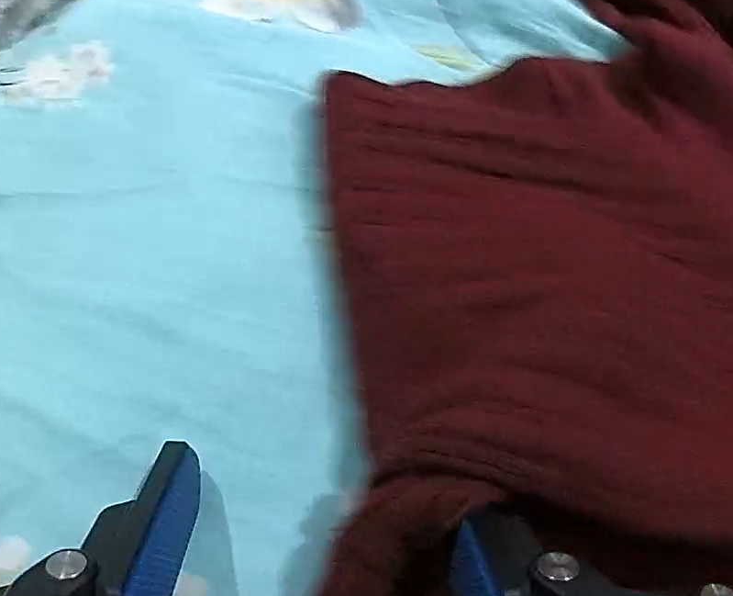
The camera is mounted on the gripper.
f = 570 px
Work out how far the point at x=241, y=392 is from the camera's viewpoint. No need to be exact.
0.11 m
depth check: the point at x=241, y=397 vs the point at x=161, y=198, which is farther
the point at x=161, y=198
Is the gap between the camera and the point at x=419, y=167 smaller than 0.08 m?
no
Work out how far the point at x=20, y=387 is from the camera's viewpoint. No need to be exact.
0.10 m
Compare the depth of the point at x=2, y=118 and the point at x=572, y=469. Which is farther?
the point at x=2, y=118
How far off is the point at x=161, y=198 from the point at x=419, y=167? No need to be exact.
0.07 m
